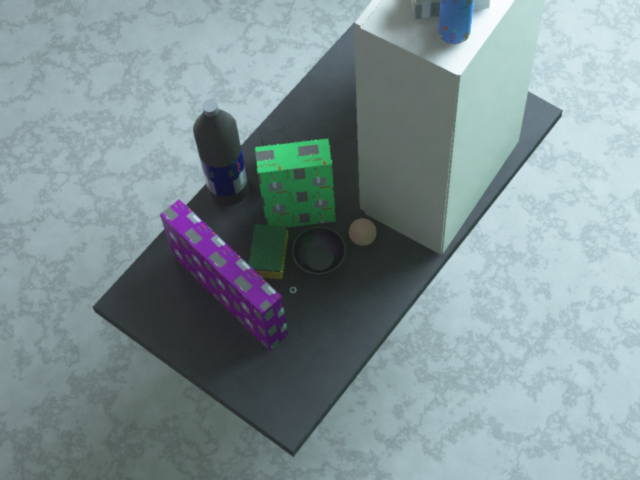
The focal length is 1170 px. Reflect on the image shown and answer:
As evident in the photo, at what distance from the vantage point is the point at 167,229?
2336 millimetres

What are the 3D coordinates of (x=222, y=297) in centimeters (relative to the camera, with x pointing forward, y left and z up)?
(235.8, 19.6, -11.6)

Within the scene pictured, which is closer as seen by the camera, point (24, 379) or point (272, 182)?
point (272, 182)

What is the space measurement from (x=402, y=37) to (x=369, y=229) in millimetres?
574

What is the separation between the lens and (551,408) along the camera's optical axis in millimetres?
2971

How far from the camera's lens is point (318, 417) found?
227.8 centimetres

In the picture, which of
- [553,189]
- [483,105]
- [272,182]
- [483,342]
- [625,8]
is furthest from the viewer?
[625,8]

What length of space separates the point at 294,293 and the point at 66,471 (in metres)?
0.930

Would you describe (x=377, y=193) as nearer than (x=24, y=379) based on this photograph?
Yes

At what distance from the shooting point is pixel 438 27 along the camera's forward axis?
1.937m

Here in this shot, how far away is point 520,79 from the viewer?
2.283 metres

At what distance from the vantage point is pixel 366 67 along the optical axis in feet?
6.656

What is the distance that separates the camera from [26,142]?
3.432 meters

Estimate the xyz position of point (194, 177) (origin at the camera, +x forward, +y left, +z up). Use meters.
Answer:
(3.348, 0.358, 0.178)

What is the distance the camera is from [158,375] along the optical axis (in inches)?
120.60

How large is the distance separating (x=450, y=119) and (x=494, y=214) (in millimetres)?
1275

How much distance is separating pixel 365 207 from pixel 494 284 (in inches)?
31.41
